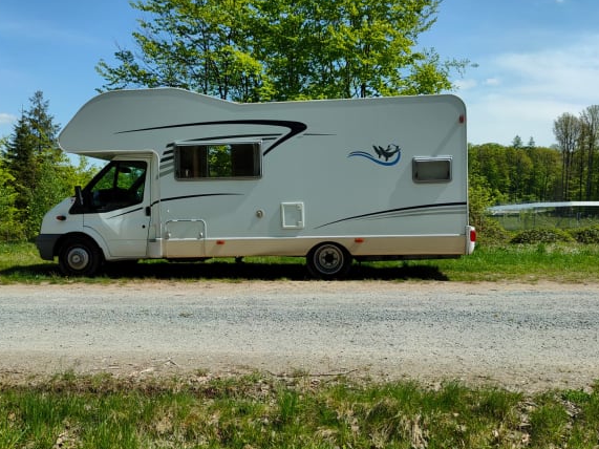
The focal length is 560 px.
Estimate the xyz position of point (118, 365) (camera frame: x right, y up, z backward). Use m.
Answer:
(-1.65, -1.28, -4.98)

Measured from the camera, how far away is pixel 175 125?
34.1 feet

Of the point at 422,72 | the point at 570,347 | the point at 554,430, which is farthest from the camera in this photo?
the point at 422,72

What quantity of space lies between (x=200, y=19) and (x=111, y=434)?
2192 cm

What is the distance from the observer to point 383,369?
491 cm

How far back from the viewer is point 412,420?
377 cm

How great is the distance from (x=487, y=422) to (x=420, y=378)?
93 cm

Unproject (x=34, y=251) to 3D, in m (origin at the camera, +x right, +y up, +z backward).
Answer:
(-7.11, -0.72, -14.64)

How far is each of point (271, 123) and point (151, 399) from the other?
7.05 meters

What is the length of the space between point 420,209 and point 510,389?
6060 millimetres

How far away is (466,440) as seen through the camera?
365cm

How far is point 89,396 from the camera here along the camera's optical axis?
13.8 ft

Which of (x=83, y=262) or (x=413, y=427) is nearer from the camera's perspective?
(x=413, y=427)

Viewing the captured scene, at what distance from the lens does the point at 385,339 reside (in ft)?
19.5

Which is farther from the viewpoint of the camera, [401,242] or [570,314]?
[401,242]

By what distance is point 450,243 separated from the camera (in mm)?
10220

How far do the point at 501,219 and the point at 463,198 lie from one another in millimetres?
19115

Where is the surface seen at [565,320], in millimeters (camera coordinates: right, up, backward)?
(3196, -1153, -6821)

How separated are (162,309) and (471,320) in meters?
4.03

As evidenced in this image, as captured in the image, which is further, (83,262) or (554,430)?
(83,262)

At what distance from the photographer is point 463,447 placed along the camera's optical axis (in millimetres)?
3604

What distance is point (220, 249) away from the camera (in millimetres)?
10430

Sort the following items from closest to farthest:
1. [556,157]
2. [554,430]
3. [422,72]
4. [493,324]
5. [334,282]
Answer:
[554,430] < [493,324] < [334,282] < [422,72] < [556,157]
